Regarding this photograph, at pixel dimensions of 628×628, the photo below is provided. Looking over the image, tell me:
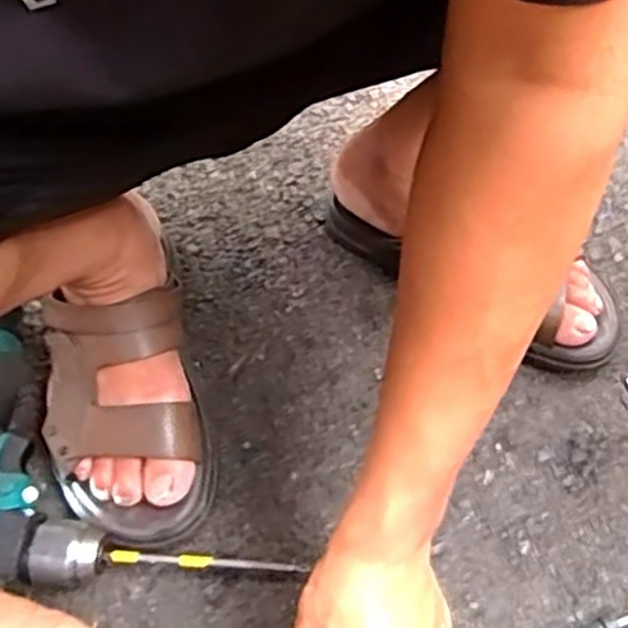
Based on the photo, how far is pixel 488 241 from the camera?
0.285 meters

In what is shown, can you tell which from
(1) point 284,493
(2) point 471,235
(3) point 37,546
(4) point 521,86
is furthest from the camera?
(1) point 284,493

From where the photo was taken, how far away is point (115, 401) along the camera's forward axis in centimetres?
52.4

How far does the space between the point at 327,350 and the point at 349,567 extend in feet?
0.793

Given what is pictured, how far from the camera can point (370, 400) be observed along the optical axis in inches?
22.41

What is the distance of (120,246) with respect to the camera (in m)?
0.511

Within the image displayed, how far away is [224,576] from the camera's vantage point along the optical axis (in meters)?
0.518

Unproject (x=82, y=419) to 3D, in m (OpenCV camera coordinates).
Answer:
(-0.148, 0.068, 0.527)

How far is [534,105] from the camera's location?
0.256 metres

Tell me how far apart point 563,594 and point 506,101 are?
14.22 inches

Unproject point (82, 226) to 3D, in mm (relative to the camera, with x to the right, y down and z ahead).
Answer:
(-142, -56, 497)

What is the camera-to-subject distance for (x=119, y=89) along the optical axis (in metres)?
0.257

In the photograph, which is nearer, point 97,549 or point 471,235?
point 471,235

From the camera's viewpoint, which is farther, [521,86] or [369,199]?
[369,199]

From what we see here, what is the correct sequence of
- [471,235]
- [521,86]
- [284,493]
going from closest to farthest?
[521,86] → [471,235] → [284,493]

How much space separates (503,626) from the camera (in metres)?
0.486

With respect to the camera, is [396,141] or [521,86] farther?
[396,141]

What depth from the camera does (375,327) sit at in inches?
23.49

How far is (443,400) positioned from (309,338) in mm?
276

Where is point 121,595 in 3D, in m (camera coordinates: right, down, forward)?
(-0.120, 0.181, 0.517)

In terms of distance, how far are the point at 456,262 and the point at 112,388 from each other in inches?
11.97

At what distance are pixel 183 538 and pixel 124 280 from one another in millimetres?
174
